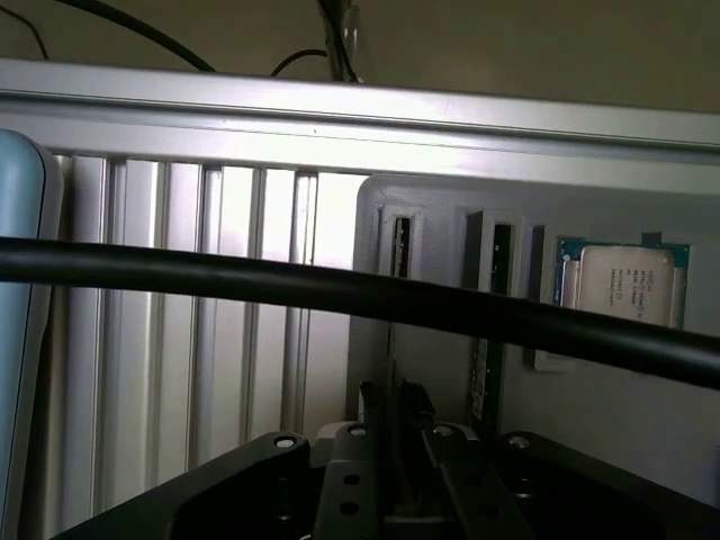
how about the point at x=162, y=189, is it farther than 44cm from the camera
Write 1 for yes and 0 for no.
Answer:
0
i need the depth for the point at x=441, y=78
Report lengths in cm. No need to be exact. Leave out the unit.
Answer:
102
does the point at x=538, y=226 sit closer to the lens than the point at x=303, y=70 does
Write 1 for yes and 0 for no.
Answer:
1
